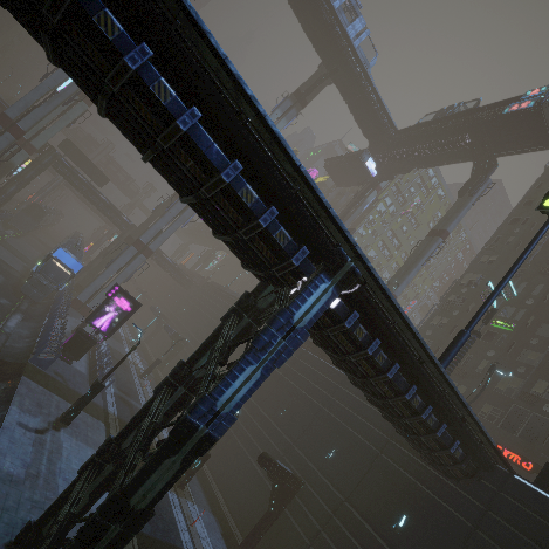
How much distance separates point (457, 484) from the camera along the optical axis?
15.9 metres

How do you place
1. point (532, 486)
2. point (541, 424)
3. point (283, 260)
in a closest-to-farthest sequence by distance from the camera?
point (283, 260), point (532, 486), point (541, 424)

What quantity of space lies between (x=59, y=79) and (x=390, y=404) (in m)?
42.2

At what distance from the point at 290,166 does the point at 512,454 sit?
27793 millimetres

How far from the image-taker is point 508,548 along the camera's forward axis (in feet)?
42.6

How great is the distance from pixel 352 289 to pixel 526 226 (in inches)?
1479

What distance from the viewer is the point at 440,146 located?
43.2m

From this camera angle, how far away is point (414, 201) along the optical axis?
73.9 metres

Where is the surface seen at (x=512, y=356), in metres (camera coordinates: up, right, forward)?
(-7.14, 20.66, 30.50)

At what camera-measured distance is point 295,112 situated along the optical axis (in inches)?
1944

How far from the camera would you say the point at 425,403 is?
13.1 metres

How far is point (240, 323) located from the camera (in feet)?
41.2

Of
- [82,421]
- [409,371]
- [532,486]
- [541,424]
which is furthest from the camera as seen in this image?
[541,424]

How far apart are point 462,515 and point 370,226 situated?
5772 centimetres

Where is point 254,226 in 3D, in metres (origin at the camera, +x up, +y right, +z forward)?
(1.13, -0.45, 9.39)

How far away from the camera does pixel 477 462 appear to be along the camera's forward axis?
15125mm

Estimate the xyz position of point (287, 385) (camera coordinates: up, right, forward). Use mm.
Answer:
(-8909, 1091, 29033)

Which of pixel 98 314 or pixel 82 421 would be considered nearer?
pixel 82 421

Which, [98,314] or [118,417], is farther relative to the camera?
[98,314]

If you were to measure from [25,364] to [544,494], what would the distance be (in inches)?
1027

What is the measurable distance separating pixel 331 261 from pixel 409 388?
5.68 meters

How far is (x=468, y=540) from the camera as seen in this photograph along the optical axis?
1405 centimetres
